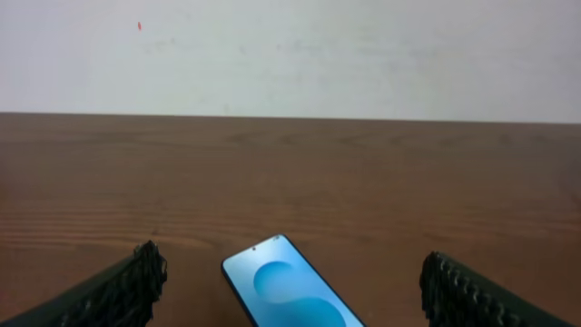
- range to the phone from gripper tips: 7.4 inches
